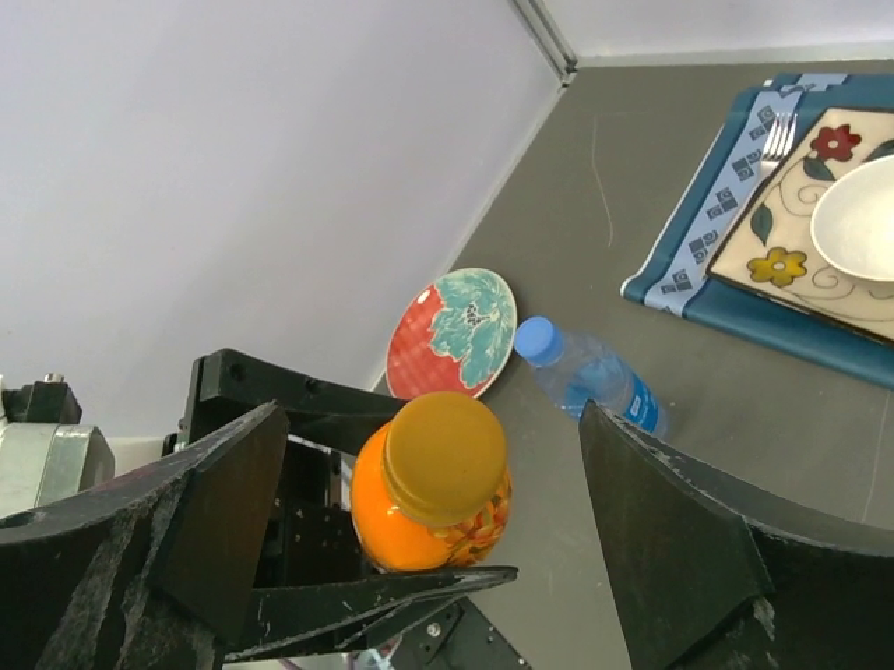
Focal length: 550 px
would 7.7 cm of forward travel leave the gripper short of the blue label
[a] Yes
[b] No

a

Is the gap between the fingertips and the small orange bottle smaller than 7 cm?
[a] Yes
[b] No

a

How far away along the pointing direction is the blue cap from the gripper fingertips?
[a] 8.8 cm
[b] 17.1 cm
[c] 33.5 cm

b

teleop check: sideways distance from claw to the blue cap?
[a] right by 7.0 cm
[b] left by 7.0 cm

a

